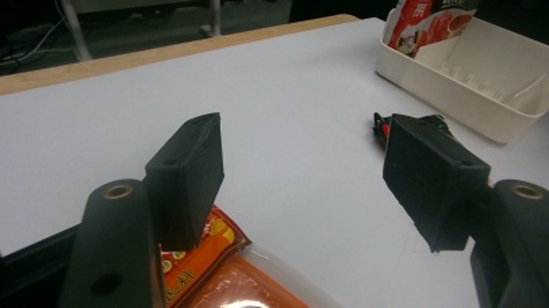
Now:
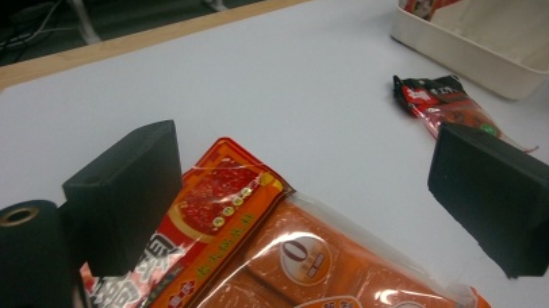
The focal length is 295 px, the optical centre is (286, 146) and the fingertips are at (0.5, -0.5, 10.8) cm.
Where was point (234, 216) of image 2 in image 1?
[171, 273]
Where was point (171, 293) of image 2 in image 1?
out of view
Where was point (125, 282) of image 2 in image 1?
out of view
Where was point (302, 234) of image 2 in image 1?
[245, 302]
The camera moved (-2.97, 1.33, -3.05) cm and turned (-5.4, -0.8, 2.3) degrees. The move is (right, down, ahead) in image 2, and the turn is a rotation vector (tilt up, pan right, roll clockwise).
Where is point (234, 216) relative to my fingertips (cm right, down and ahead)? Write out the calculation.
Match in image 1: (171, 273)
Lens distortion: small
With the camera's turn undone = (171, 273) rotated by (5.4, 0.8, -2.3) degrees = (184, 245)
Shift in x = 184 - 234 = -50 px
Pixels from centre = 184 - 286 = -102 px
Depth = (focal length * move right - pixels from centre * move ahead) / shift = (295 * (-2.97) - (-102) * (-3.05)) / (-50) = (-876.15 - 311.1) / (-50) = -1187.25 / (-50) = 23.7 cm
Right of the camera = (x - centre x) * depth / focal length = (234 - 286) * 23.7 / 295 = -4.2 cm
Down from the camera = (y - centre y) * depth / focal length = (216 - 146) * 23.7 / 295 = 5.6 cm
From the fingertips = (right, down, depth) - fingertips = (-4.2, 5.6, 23.7) - (0.5, -0.5, 10.8) = (-4.7, 6.1, 12.9) cm
Between the fingers? no
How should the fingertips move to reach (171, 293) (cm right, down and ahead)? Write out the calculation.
Match in image 1: out of view, so can't triangulate
Estimated depth: about 18.9 cm
Right of the camera: about -7.5 cm
Down from the camera: about 9.6 cm
From the fingertips = (right, down, depth) - fingertips = (-7.5, 9.6, 18.9) - (0.5, -0.5, 10.8) = (-8.0, 10.1, 8.1) cm
Between the fingers? no
